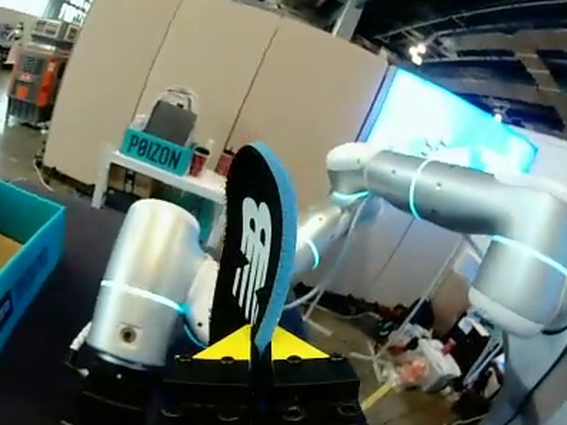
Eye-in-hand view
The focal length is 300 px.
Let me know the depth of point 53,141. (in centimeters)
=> 198.4
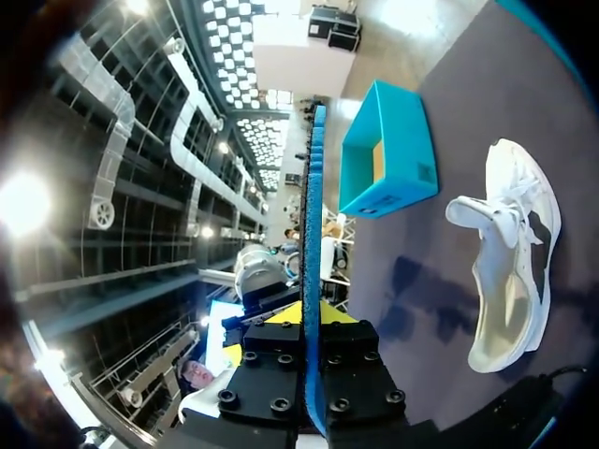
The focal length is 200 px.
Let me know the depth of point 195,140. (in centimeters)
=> 512.7
